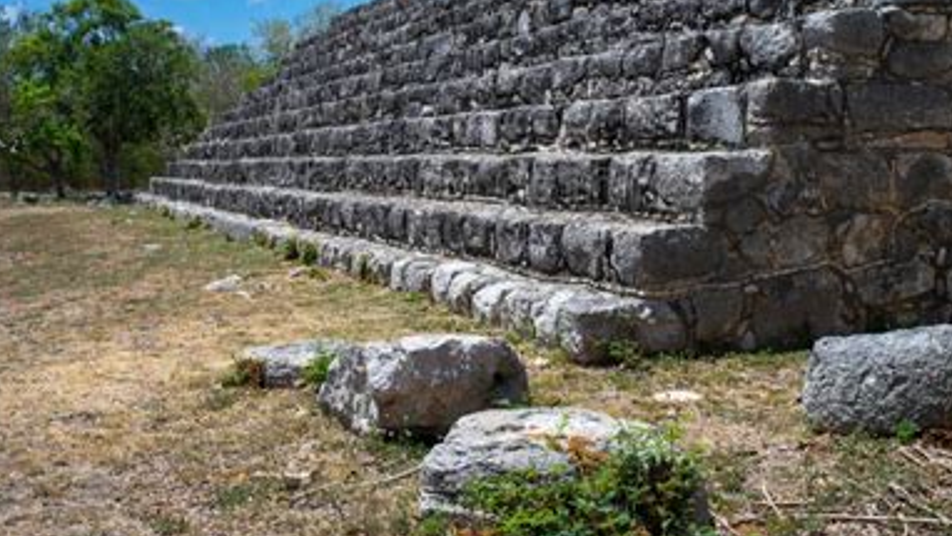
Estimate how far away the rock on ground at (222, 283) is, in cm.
927.3
